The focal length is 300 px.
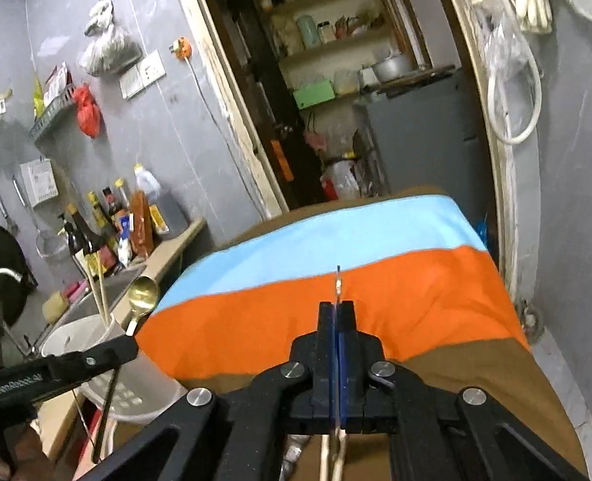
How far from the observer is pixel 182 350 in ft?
1.22

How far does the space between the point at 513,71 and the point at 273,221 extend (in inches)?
25.46

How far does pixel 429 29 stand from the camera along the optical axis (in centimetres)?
118.8

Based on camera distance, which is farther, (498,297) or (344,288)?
(344,288)

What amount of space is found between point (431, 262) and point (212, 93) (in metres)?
0.72

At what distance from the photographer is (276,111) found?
153.7 cm

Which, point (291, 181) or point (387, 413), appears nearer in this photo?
point (387, 413)

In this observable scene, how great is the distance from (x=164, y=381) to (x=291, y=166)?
140.8 centimetres

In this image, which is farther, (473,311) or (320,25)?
(320,25)

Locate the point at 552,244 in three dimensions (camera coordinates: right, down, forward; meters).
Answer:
(0.808, 0.017, 0.687)

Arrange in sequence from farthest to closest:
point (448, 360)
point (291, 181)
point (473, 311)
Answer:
1. point (291, 181)
2. point (473, 311)
3. point (448, 360)

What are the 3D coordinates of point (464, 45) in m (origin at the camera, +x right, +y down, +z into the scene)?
(0.465, -0.562, 0.610)

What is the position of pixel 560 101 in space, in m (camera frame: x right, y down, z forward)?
(0.625, -0.338, 0.441)

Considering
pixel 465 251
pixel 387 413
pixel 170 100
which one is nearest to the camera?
pixel 387 413

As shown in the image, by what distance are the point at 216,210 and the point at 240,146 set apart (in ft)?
0.72

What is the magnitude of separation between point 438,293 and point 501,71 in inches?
22.08

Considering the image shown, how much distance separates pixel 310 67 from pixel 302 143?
0.71m

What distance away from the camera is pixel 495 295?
271 millimetres

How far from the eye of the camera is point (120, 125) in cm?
80.2

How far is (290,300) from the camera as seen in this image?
37.8 cm

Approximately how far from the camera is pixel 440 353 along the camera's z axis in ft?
0.75

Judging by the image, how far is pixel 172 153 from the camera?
32.95 inches

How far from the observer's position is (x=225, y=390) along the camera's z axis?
28.7 centimetres
